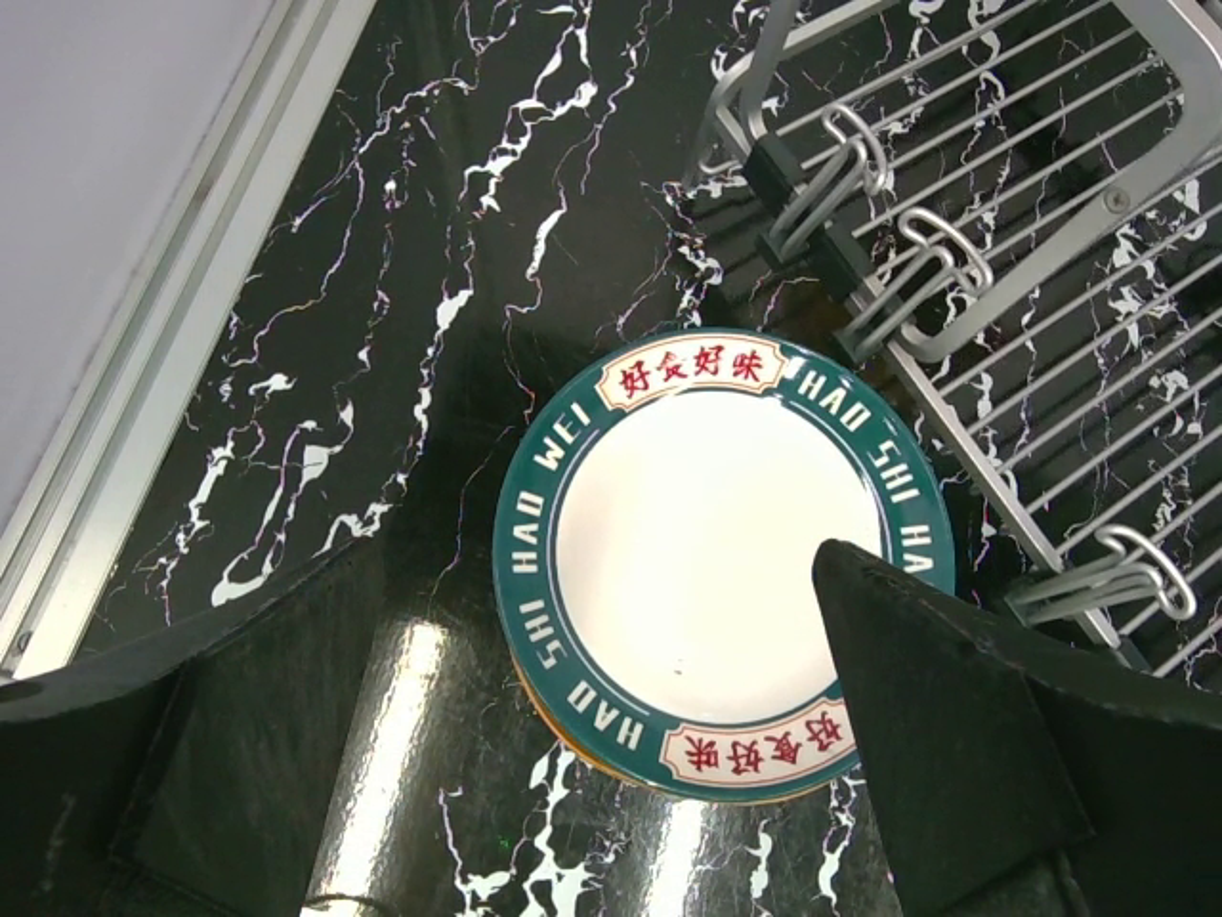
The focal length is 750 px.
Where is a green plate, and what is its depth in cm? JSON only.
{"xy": [676, 488], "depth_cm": 33.4}
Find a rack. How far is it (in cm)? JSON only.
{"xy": [1003, 201], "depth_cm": 45.4}
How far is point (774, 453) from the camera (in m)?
0.34
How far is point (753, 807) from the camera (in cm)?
35.9
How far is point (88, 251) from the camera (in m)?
0.40
